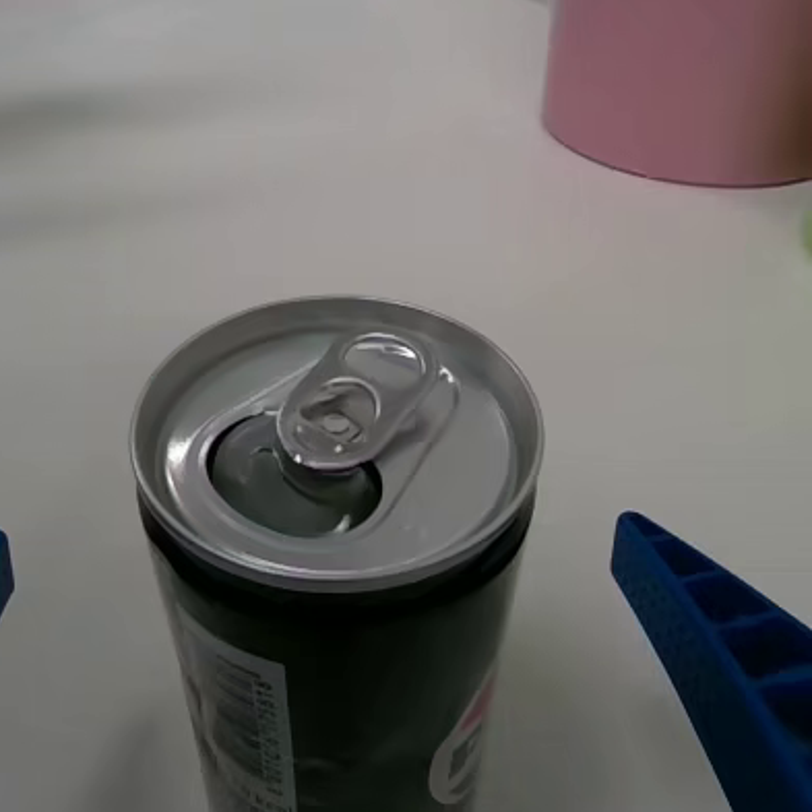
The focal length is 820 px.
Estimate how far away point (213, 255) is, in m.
0.339
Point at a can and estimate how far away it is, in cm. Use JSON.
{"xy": [335, 577], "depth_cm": 8.6}
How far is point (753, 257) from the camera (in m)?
0.322
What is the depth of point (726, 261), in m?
0.320
